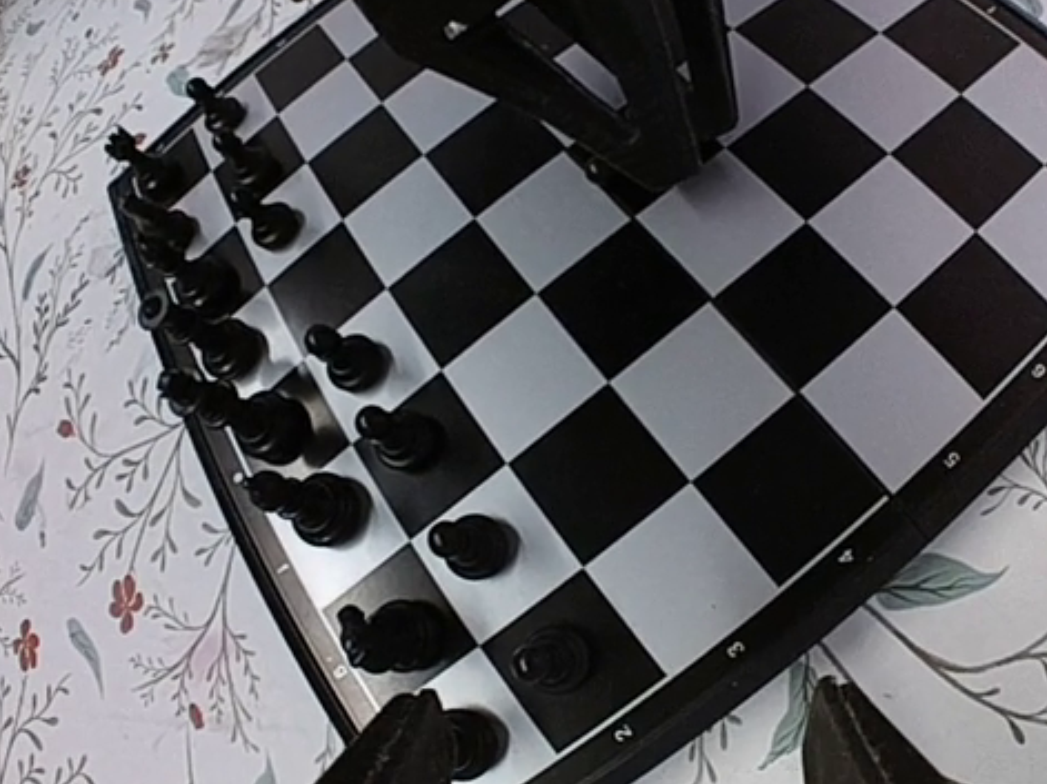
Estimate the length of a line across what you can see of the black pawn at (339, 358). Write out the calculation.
Actual span ≈ 2.2 cm
Edge pixels: (310, 351), (388, 372)
Apparent span = √((388 - 310)² + (372 - 351)²) = 81 px
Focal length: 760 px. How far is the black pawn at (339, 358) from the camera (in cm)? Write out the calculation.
Distance from the camera = focal length × actual span / apparent span = 760 × 2.2 / 81 = 20.6 cm
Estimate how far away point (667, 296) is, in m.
0.188
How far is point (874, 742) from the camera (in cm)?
7.5
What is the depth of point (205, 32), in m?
0.304
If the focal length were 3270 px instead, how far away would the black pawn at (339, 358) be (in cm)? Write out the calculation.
Distance from the camera = focal length × actual span / apparent span = 3270 × 2.2 / 81 = 88.8 cm
